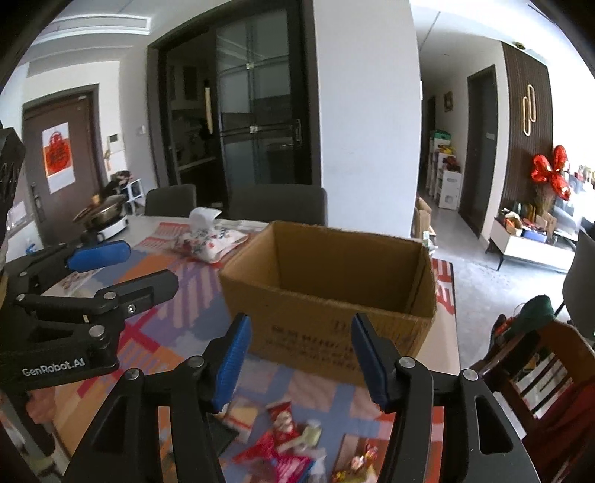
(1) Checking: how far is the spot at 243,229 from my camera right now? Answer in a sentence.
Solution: The camera is separated from the spot at 243,229 by 66.7 cm.
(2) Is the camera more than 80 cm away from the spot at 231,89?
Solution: Yes
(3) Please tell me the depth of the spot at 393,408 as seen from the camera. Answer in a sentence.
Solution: The photo places the spot at 393,408 at a depth of 6.3 cm.
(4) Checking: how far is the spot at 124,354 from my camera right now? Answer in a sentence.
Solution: The spot at 124,354 lies at roughly 29.3 cm from the camera.
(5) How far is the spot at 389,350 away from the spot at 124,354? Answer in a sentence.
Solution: Between the spot at 389,350 and the spot at 124,354, the distance is 43.2 cm.
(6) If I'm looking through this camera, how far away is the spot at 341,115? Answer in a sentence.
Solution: The distance between the camera and the spot at 341,115 comes out to 113.0 cm.
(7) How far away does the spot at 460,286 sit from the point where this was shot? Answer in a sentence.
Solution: The spot at 460,286 sits 147.3 cm from the camera.
